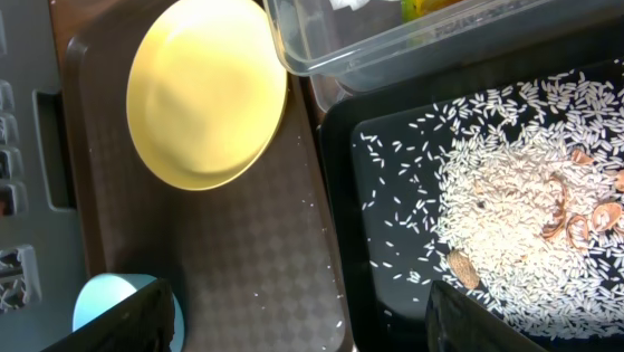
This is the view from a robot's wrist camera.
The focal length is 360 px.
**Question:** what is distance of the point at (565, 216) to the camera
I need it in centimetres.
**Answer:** That's 23.4 centimeters.

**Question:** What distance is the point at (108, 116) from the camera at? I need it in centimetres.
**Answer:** Its depth is about 40.6 centimeters.

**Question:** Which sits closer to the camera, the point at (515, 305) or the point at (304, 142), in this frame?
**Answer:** The point at (515, 305), I think.

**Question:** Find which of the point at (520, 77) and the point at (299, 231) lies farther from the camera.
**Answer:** The farther one is the point at (299, 231).

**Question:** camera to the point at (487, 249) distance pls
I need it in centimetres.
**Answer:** Around 25.1 centimeters.

